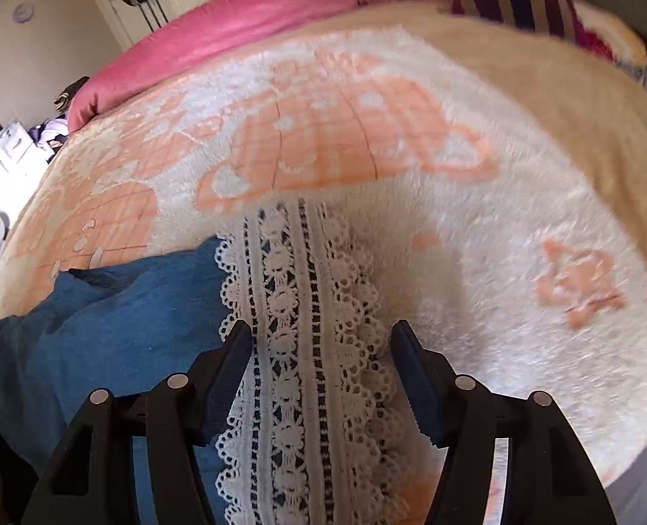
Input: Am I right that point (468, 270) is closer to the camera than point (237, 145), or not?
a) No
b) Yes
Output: b
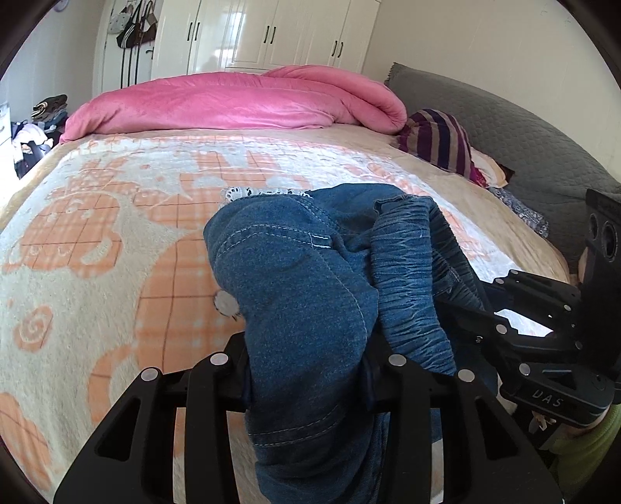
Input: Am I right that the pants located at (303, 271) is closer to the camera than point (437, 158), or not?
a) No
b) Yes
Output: b
